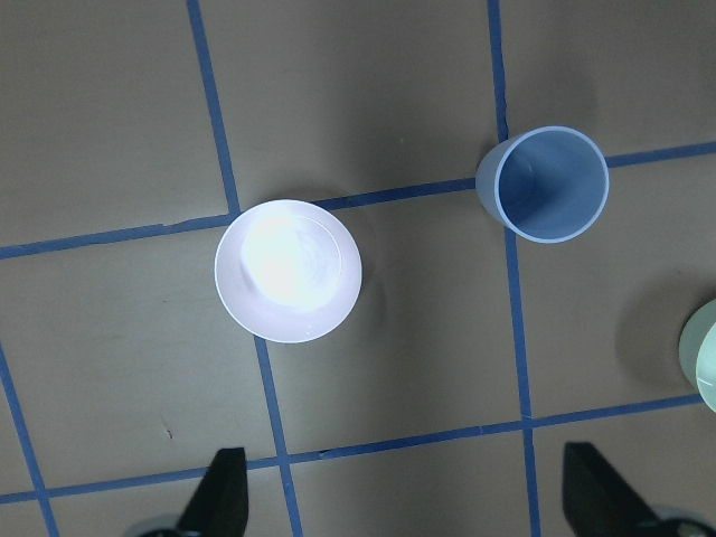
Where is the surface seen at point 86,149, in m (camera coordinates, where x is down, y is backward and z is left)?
(-0.099, -0.437, 0.234)

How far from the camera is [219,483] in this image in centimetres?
12.0

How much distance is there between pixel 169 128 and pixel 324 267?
0.174 meters

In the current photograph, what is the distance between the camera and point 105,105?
1.406 ft

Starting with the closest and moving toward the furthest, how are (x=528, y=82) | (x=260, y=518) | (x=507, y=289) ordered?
(x=528, y=82)
(x=507, y=289)
(x=260, y=518)

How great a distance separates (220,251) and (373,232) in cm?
13.0

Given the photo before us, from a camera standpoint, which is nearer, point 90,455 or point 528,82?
point 528,82

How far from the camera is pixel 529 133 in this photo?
0.350 meters

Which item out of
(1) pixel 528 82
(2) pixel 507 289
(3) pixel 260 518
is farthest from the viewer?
(3) pixel 260 518

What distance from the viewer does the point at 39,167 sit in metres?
0.439

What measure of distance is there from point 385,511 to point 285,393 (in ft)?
0.529

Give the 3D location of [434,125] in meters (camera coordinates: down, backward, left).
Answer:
(-0.119, -0.441, -0.057)

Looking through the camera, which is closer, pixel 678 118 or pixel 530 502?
pixel 678 118

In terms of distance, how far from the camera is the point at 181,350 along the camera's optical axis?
479mm

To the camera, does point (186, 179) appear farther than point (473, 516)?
No

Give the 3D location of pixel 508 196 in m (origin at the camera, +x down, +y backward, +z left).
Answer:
(-0.062, -0.458, -0.124)

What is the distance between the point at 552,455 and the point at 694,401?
0.478ft

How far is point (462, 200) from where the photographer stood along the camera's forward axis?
45.7 cm

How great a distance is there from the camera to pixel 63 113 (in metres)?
0.429

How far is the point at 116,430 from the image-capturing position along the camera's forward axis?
0.496 metres

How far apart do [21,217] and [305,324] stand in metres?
0.261

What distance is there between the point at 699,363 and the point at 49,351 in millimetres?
590

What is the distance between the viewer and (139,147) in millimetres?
438
